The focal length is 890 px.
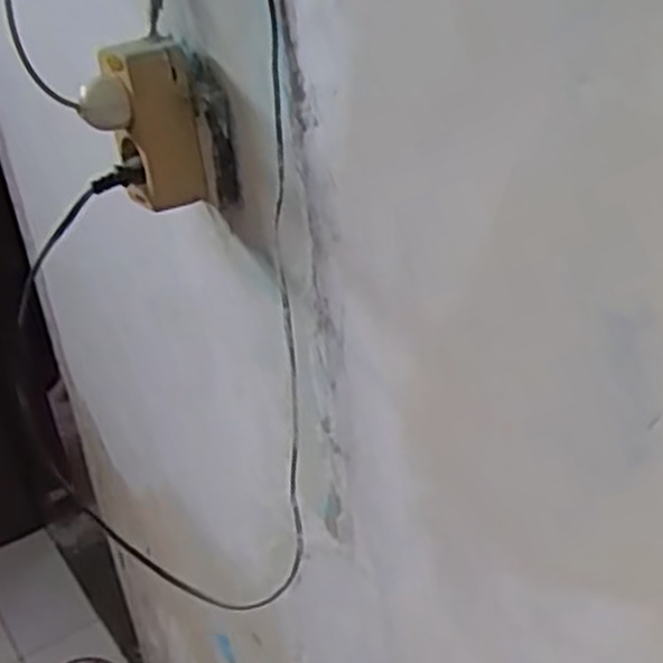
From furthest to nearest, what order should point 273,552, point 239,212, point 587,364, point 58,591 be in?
point 58,591
point 273,552
point 239,212
point 587,364

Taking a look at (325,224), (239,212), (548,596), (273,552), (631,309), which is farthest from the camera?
(273,552)

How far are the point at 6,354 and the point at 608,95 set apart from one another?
5.997 feet

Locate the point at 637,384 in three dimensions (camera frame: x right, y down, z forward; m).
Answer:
(0.133, 0.023, 0.381)

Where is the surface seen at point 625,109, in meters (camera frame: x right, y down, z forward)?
(0.111, -0.084, 0.334)

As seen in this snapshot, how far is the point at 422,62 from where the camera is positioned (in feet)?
1.464

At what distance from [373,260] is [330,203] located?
1.75 inches

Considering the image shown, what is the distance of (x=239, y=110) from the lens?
23.00 inches

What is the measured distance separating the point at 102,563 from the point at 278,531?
1.444m

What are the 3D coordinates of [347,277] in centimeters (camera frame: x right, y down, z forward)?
(1.0, -3.4, 55.3)

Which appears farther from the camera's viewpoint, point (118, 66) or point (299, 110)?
point (118, 66)

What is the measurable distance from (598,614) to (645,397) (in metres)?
0.143

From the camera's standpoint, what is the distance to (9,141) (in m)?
1.176

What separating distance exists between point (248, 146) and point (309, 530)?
1.048 feet

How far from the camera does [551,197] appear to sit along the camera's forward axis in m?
0.376

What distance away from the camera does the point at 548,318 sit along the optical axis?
409mm

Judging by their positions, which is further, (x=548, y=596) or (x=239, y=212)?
(x=239, y=212)

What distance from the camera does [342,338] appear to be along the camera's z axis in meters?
0.577

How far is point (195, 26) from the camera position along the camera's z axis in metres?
0.611

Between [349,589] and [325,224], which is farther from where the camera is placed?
[349,589]

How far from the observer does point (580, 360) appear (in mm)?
406

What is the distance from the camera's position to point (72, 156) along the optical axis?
1119 millimetres

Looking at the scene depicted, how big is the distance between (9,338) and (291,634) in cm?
128.3
